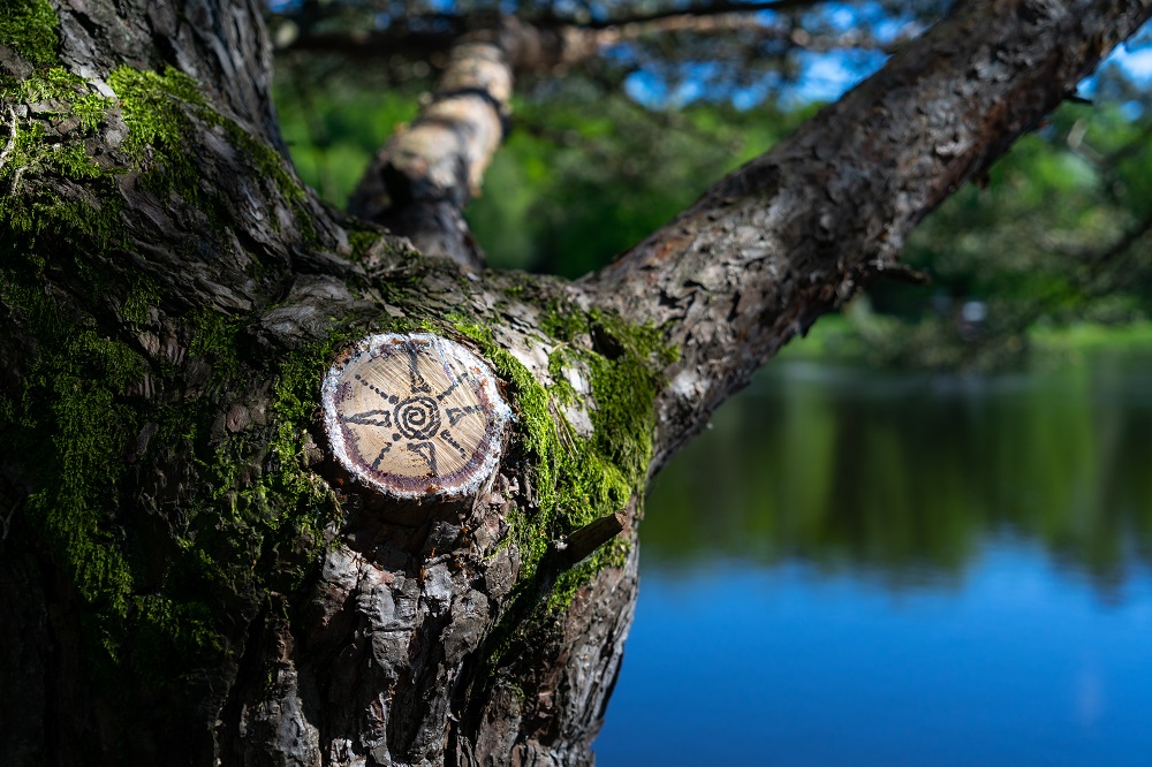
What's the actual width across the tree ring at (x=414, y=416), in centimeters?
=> 9.5cm
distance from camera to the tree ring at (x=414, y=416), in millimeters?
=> 729mm
